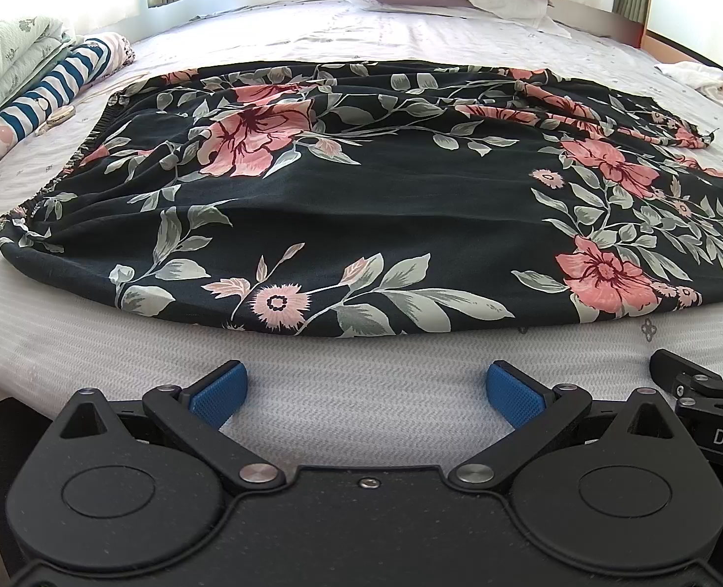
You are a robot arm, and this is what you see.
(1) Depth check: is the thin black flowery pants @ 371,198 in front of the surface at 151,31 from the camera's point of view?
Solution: yes
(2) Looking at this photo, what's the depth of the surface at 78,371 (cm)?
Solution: about 14.5 cm
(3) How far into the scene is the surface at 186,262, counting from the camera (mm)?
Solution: about 188 mm
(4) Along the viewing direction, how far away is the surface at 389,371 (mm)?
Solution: about 150 mm
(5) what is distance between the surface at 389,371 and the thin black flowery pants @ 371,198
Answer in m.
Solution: about 0.113 m
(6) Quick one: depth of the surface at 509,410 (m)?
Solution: about 0.117 m
